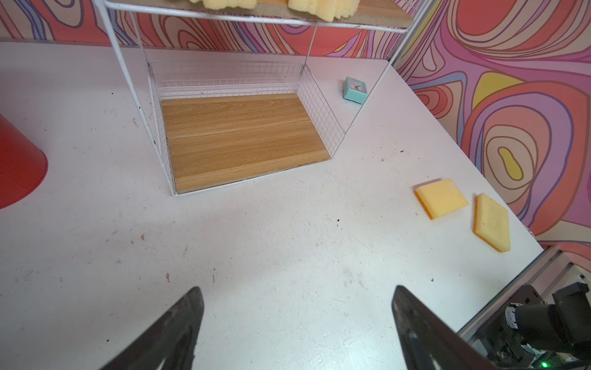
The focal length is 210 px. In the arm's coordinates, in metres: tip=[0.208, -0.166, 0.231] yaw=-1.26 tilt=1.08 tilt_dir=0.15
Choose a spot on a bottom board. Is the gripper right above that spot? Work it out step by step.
Bottom board: pixel (243, 134)
Spot straight below the gripper: (245, 321)
Gap right in the picture ≈ -0.043 m
Gap up in the picture ≈ 0.286 m
Picture right, in the arm's axes = (cos(yaw), sin(yaw)) = (cos(-1.26), sin(-1.26)) = (0.306, -0.952)
Picture up, in the arm's axes = (-sin(yaw), cos(yaw)) = (0.952, 0.306)
Move = gap right × picture right + gap up × picture up = -0.043 × (0.306, -0.952) + 0.286 × (0.952, 0.306) = (0.259, 0.128) m
New position = tip + move = (0.208, -0.166) + (0.259, 0.128) = (0.467, -0.038) m
Distance to move = √(0.259² + 0.128²) = 0.289 m
Lined up (within 0.02 m)? 0.289 ≥ 0.02, so no
